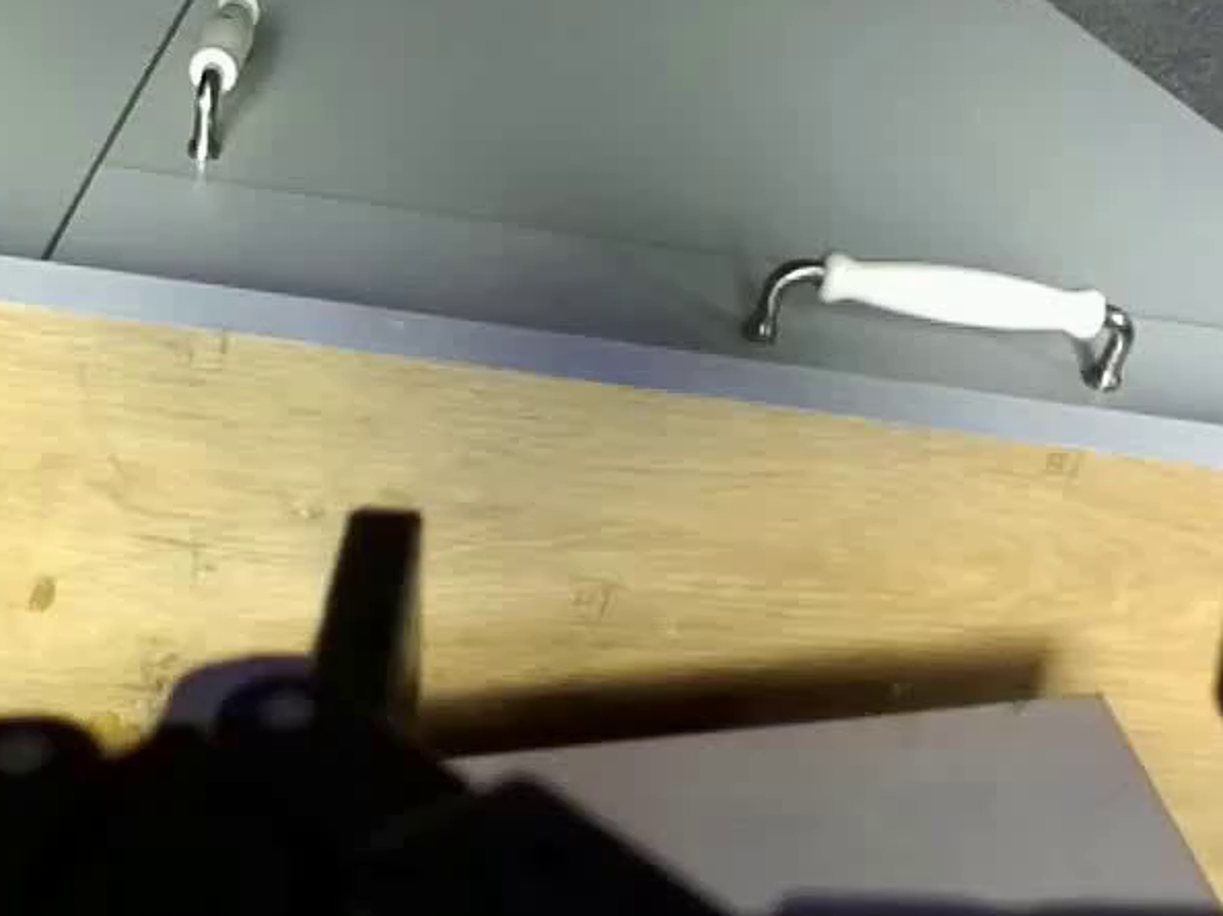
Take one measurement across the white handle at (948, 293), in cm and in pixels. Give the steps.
Physical span ≈ 11.0 cm
Edge pixels: (822, 277), (1106, 314)
Span in the image = √((1106 - 822)² + (314 - 277)²) = 286 px
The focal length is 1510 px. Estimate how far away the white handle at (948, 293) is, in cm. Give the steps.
Depth = focal length · physical span / span in the image = 1510 · 11.0 / 286 = 58.1 cm
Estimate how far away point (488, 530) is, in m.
0.478
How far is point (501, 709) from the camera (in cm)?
51.0
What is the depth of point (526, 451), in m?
0.466
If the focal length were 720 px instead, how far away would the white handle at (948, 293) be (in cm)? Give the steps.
Depth = focal length · physical span / span in the image = 720 · 11.0 / 286 = 27.7 cm
